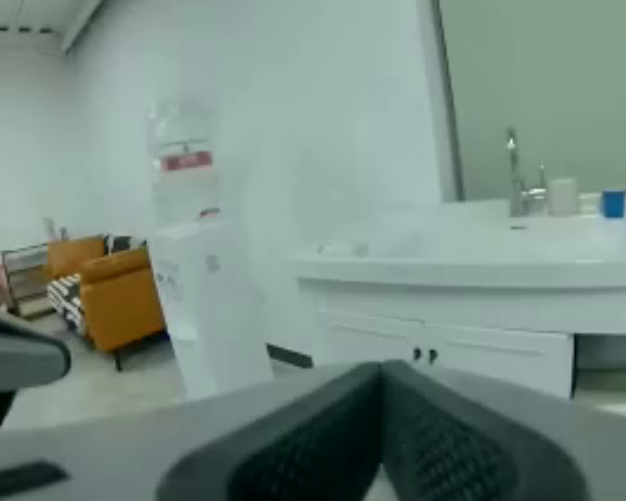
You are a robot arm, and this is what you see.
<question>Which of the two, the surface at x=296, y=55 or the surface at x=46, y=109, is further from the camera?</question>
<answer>the surface at x=46, y=109</answer>
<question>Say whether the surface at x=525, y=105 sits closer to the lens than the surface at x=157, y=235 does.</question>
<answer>yes</answer>
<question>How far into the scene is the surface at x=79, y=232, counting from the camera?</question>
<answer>12.7 ft</answer>
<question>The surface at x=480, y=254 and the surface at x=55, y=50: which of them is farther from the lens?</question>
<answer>the surface at x=55, y=50</answer>
